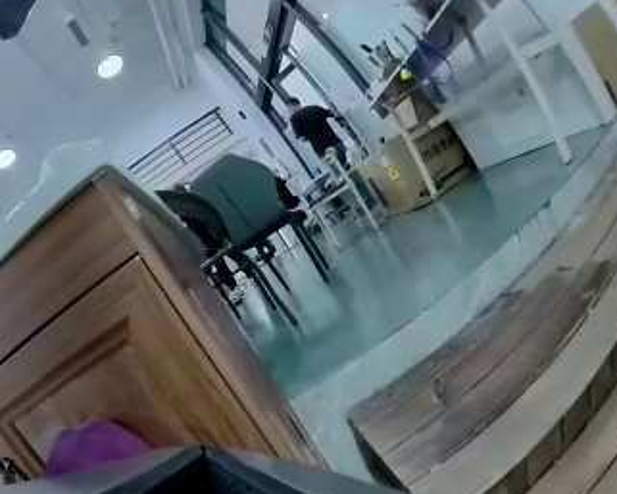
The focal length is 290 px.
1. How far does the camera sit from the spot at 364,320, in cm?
~84.2 cm
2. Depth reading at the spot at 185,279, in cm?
~24.6 cm
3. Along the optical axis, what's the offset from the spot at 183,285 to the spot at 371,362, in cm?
~43.5 cm
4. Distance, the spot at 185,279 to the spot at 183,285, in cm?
~2.9 cm
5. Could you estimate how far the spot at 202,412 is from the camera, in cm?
~19.6 cm
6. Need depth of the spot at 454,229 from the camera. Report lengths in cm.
~120.3 cm
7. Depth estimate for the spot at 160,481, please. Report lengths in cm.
~5.8 cm
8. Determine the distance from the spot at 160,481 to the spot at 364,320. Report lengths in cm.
~82.1 cm
